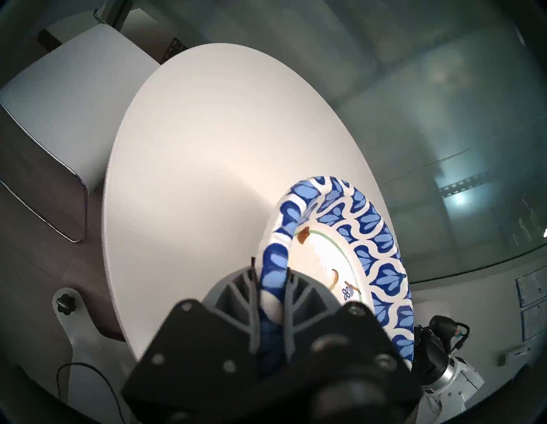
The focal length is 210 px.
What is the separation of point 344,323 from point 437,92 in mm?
925

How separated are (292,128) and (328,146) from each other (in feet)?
0.526

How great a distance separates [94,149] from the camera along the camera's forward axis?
1.273 feet

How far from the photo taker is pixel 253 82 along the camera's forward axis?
376 millimetres

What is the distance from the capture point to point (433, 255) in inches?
52.90

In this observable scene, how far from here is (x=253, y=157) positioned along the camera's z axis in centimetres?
30.7

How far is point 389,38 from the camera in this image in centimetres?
55.2

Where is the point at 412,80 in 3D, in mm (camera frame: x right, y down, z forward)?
(492, -459, 632)

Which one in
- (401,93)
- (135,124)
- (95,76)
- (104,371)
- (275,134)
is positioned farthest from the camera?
(401,93)

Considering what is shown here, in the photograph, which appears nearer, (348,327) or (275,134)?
(348,327)

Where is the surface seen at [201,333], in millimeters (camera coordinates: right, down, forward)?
(-23, 40, 64)

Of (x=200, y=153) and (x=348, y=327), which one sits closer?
(x=348, y=327)

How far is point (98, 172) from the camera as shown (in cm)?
40.3

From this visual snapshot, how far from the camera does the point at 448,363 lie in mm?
242

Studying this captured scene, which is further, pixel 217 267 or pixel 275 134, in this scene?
pixel 275 134

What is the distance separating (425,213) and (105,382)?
160.7 cm

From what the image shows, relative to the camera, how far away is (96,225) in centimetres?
70.9

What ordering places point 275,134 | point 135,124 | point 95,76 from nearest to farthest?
point 135,124
point 275,134
point 95,76

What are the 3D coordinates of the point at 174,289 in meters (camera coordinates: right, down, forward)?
(-0.085, 0.069, 0.172)

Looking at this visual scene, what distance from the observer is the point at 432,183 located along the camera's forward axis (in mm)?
929

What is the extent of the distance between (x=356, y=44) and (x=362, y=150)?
43.5 cm

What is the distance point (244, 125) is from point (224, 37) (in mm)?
626

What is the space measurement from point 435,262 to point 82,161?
198.6 centimetres
